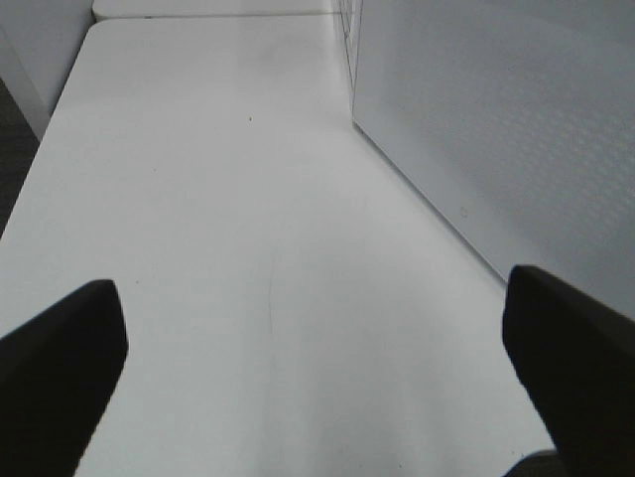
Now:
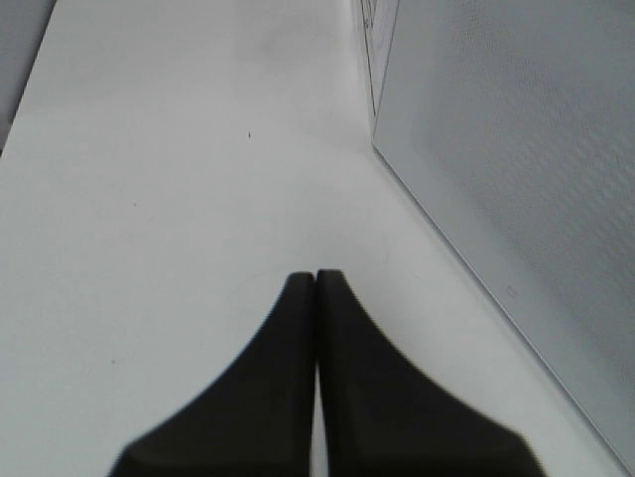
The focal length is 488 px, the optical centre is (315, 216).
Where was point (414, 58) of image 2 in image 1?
[376, 32]
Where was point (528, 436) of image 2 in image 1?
[484, 327]
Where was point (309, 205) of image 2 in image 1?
[300, 168]
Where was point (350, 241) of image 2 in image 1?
[335, 193]
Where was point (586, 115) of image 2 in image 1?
[490, 36]
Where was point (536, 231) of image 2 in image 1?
[473, 147]
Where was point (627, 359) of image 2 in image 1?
[547, 232]
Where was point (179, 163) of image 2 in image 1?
[191, 141]
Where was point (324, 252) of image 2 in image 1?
[313, 201]
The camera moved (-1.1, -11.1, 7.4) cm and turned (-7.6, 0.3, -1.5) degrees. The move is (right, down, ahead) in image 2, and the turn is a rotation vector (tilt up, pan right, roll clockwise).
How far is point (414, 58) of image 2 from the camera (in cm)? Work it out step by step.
Same point in image 1: (376, 32)
Lens distortion: small
With the camera's turn undone = (376, 32) rotated by (7.6, -0.3, 1.5) degrees = (383, -44)
Shift in y = -44 - 58 = -102 px
Pixels from centre = -44 - 216 = -260 px
Depth = (focal length * move down - pixels from centre * move ahead) / shift = (488 * (-11.1) - (-260) * 7.4) / (-102) = (-5416.8 - (-1924)) / (-102) = -3492.8 / (-102) = 34.2 cm
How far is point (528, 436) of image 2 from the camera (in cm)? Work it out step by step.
Same point in image 1: (484, 327)
Lens distortion: small
With the camera's turn undone = (484, 327) rotated by (7.6, -0.3, 1.5) degrees = (476, 265)
Shift in y = 265 - 436 = -171 px
Pixels from centre = 265 - 216 = 49 px
Depth = (focal length * move down - pixels from centre * move ahead) / shift = (488 * (-11.1) - 49 * 7.4) / (-171) = (-5416.8 - 362.6) / (-171) = -5779.4 / (-171) = 33.8 cm
